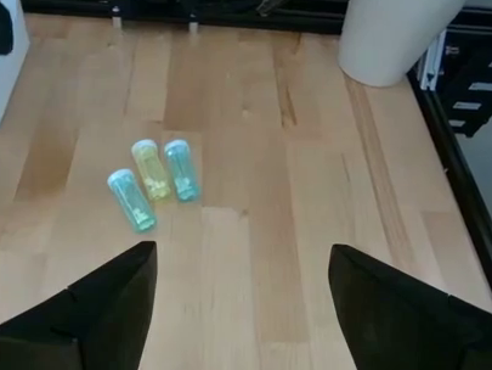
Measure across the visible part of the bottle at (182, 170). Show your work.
Physical span ≈ 6.5 cm
Opposite edges: (174, 140), (191, 200)
Span in pixels = √((191 − 174)² + (200 − 140)²) = 62 px
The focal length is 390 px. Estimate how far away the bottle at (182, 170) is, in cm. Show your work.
Depth = focal length × physical span ÷ span in pixels = 390 × 6.5 ÷ 62 = 40.9 cm
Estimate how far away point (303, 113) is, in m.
0.487
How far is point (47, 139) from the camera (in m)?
0.433
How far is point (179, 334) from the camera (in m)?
0.333
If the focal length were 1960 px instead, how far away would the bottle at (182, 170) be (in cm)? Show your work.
Depth = focal length × physical span ÷ span in pixels = 1960 × 6.5 ÷ 62 = 205.5 cm
